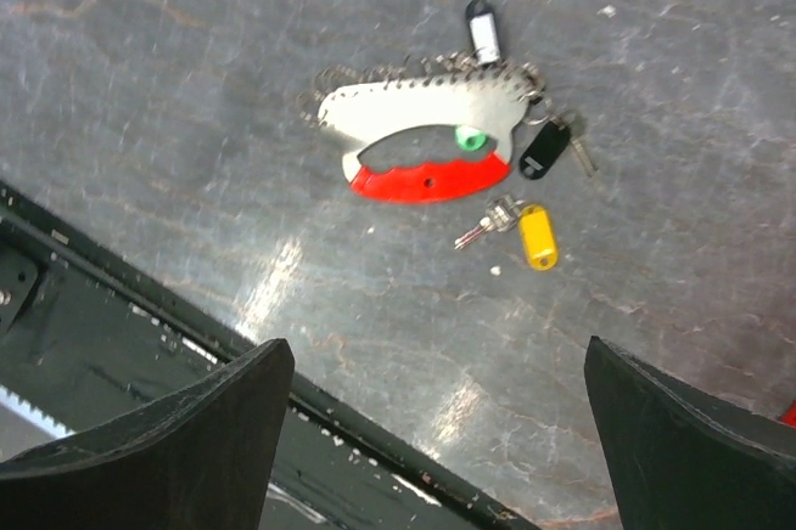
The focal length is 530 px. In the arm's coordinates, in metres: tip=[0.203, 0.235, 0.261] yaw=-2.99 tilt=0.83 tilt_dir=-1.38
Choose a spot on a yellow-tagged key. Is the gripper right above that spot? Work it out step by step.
Yellow-tagged key: pixel (534, 220)
Going straight down, the gripper lands at: (455, 294)
Gap right in the image: about 0.059 m
Gap up in the image: about 0.055 m
Image right, in the arm's axes = (cos(yaw), sin(yaw)) = (cos(-2.99), sin(-2.99)) = (-0.989, -0.151)
Image up, in the arm's axes = (-sin(yaw), cos(yaw)) = (0.151, -0.989)
Move = gap right * image right + gap up * image up = 0.059 * (-0.989, -0.151) + 0.055 * (0.151, -0.989) = (-0.050, -0.063) m
New position = tip + move = (0.203, 0.235) + (-0.050, -0.063) = (0.153, 0.172) m
Distance to move = sqrt((-0.050)^2 + (-0.063)^2) = 0.080 m
Lined up (within 0.02 m)? 0.080 >= 0.02, so no
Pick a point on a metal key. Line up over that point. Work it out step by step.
Metal key: pixel (498, 220)
Going straight down, the gripper lands at: (455, 294)
Gap right in the image: about 0.032 m
Gap up in the image: about 0.055 m
Image right, in the arm's axes = (cos(yaw), sin(yaw)) = (cos(-2.99), sin(-2.99)) = (-0.989, -0.151)
Image up, in the arm's axes = (-sin(yaw), cos(yaw)) = (0.151, -0.989)
Move = gap right * image right + gap up * image up = 0.032 * (-0.989, -0.151) + 0.055 * (0.151, -0.989) = (-0.023, -0.059) m
New position = tip + move = (0.203, 0.235) + (-0.023, -0.059) = (0.180, 0.176) m
Distance to move = sqrt((-0.023)^2 + (-0.059)^2) = 0.063 m
Lined up before the move (within 0.02 m)? 0.063 >= 0.02, so no
